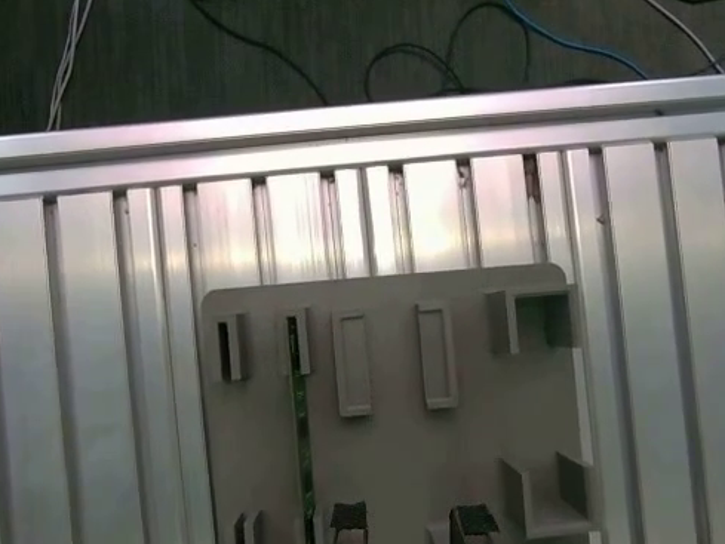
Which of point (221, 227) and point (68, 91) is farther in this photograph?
point (68, 91)

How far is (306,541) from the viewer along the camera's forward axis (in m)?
0.306

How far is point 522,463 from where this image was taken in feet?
1.060

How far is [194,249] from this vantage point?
34.3 cm

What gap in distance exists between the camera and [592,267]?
0.343m

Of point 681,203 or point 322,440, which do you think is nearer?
point 322,440

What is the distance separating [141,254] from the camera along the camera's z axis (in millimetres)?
339

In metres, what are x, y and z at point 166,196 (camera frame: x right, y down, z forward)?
(-0.112, -0.043, 0.342)

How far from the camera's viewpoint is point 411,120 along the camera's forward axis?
346 millimetres

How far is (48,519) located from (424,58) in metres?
1.109

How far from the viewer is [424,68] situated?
1219 millimetres

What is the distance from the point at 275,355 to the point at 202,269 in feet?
0.217

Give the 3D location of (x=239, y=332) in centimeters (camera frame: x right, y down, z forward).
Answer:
(-6.5, 3.2, 30.9)

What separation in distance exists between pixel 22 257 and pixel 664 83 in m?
0.388

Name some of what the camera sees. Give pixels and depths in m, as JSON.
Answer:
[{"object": "grey fixture plate", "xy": [398, 451], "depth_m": 0.322}]

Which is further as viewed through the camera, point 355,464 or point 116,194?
point 116,194

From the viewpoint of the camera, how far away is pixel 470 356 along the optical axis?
328mm

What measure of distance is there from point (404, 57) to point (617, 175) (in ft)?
3.130
